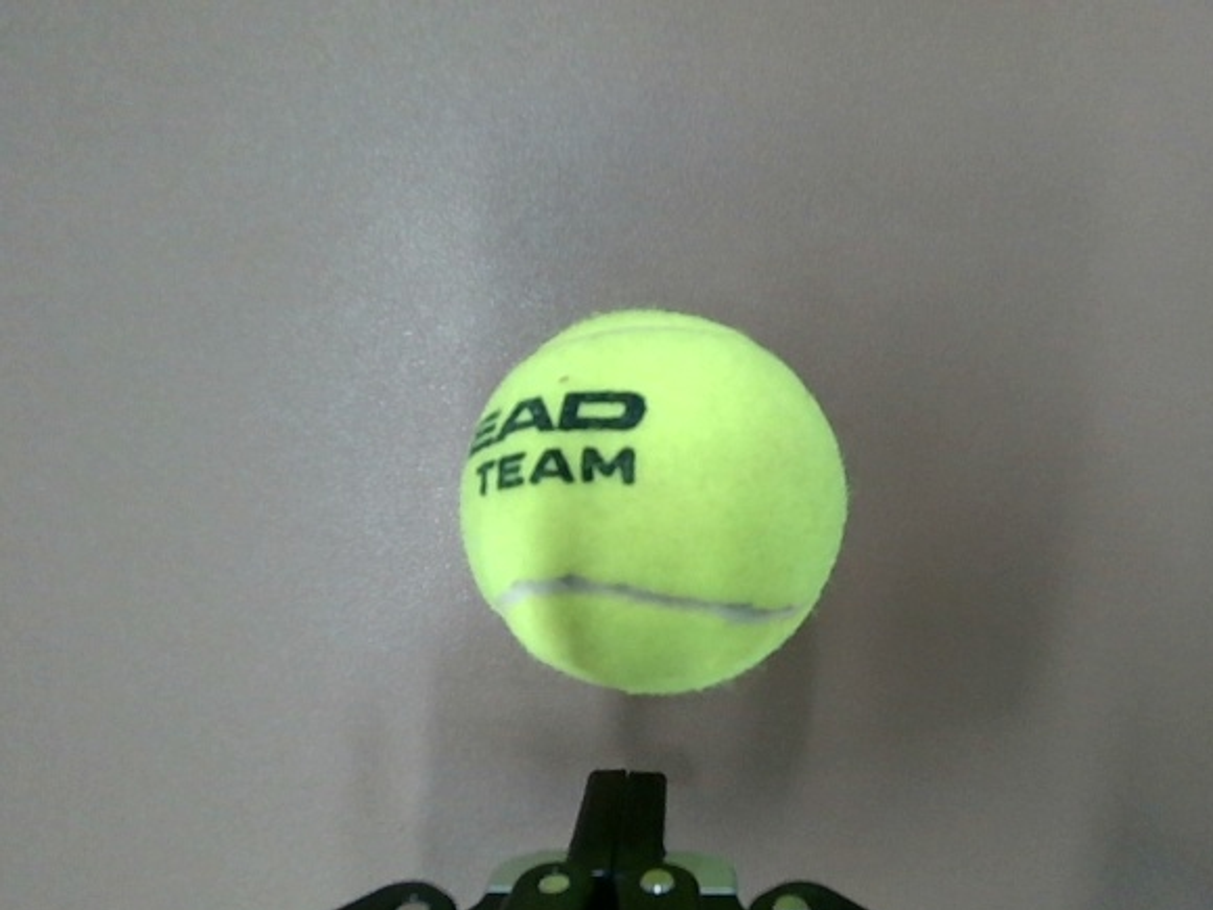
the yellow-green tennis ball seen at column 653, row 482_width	6.0 cm
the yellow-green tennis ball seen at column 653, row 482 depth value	11.3 cm
